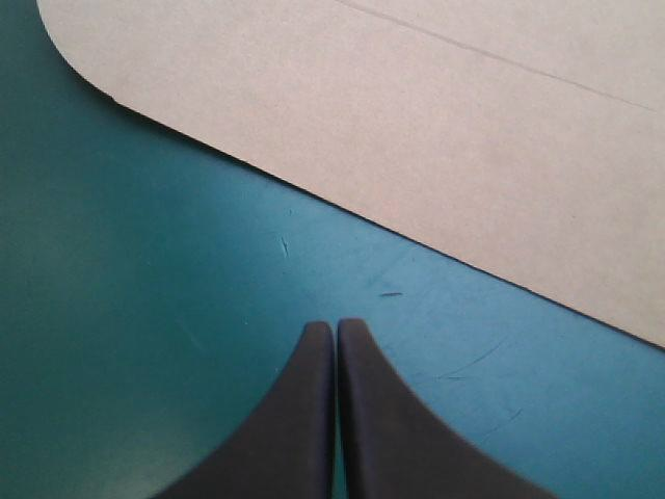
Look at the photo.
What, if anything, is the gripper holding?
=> Nothing
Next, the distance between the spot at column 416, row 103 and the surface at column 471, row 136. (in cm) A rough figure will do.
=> 3 cm
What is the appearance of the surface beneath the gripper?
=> A smooth blue-green surface with dark scuff marks
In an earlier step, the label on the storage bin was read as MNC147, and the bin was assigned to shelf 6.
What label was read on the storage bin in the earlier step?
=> MNC147
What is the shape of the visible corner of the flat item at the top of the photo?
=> Rounded
